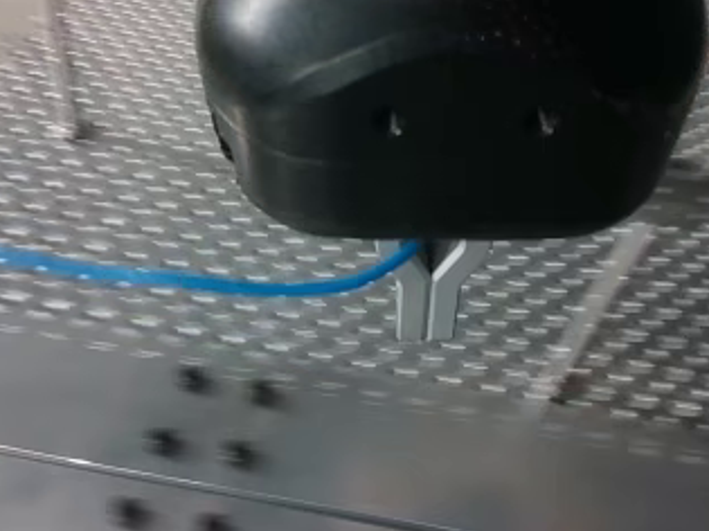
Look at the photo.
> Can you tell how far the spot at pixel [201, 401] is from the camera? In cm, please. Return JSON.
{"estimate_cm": 28.2}
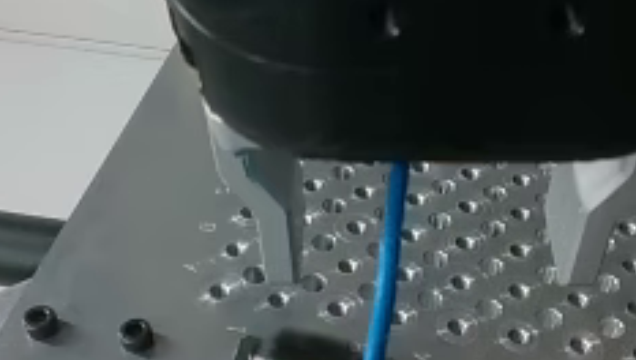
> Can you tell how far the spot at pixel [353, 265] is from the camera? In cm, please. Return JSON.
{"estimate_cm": 29.0}
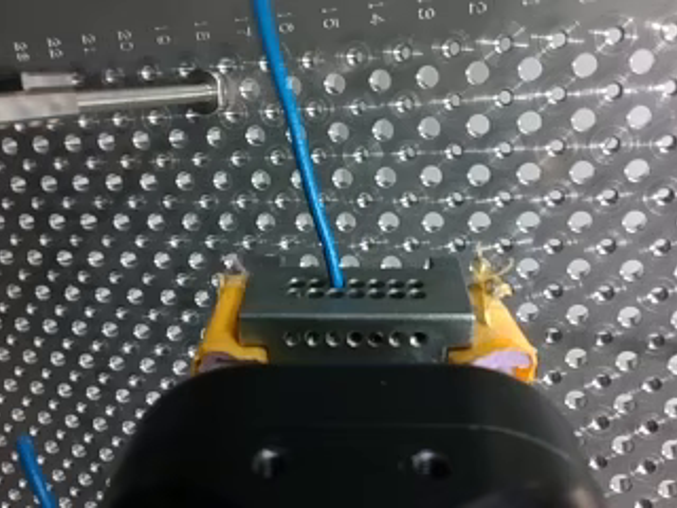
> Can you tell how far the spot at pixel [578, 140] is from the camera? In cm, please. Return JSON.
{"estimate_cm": 24.5}
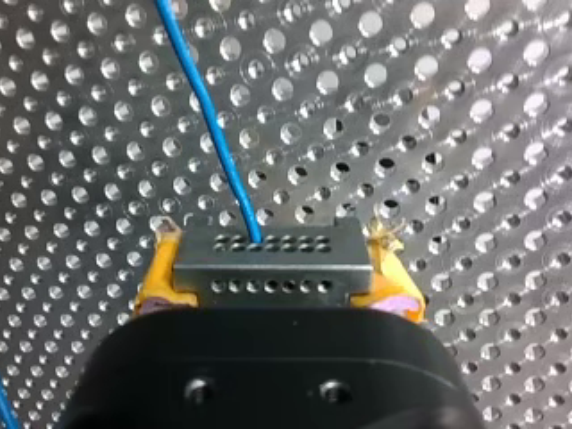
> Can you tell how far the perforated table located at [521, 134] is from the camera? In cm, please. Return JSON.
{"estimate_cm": 21.9}
